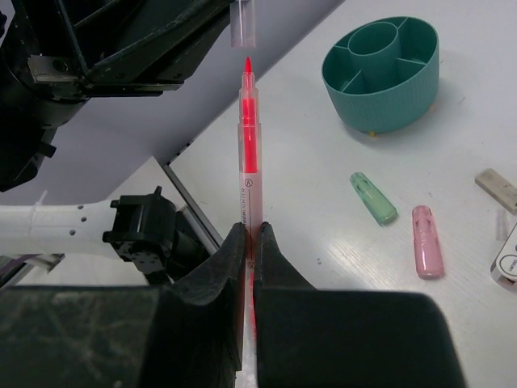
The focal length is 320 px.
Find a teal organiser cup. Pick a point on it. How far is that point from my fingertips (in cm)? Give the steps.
Where the fingertips would meet: at (253, 232), depth: about 14.9 cm
Teal organiser cup: at (381, 72), depth: about 40.6 cm
Forward = object depth - fingertip depth = 40.6 - 14.9 = 25.7 cm
Right of the fingertips: about 15.5 cm
Down from the fingertips: about -17.3 cm
Straight-line distance = sqrt(forward^2 + right^2 + down^2) = sqrt(25.7^2 + 15.5^2 + (-17.3)^2) = 34.6 cm
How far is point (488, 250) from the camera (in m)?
0.330
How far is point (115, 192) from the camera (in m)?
0.685
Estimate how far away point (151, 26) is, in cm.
13.6
